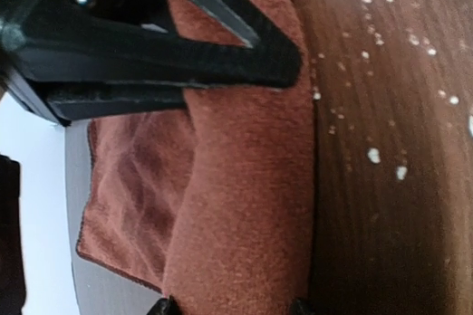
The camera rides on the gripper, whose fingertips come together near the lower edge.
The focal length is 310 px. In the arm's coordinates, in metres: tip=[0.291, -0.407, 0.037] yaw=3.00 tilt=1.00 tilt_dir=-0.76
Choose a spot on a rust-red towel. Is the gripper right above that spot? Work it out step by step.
Rust-red towel: pixel (198, 212)
Spot straight below the gripper: (233, 313)
Gap right in the image ≈ 0.000 m
Gap up in the image ≈ 0.035 m
Image right, in the arm's axes = (cos(yaw), sin(yaw)) = (cos(3.00), sin(3.00)) = (-0.990, 0.141)
Image up, in the arm's axes = (-sin(yaw), cos(yaw)) = (-0.141, -0.990)
Move = gap right · image right + gap up · image up = 0.000 · (-0.990, 0.141) + 0.035 · (-0.141, -0.990) = (-0.005, -0.035) m
Goal = tip + move = (0.291, -0.407) + (-0.005, -0.035) = (0.286, -0.442) m
Distance to move = √((-0.005)² + (-0.035)²) = 0.035 m
Lined up (within 0.02 m)? 0.035 ≥ 0.02, so no
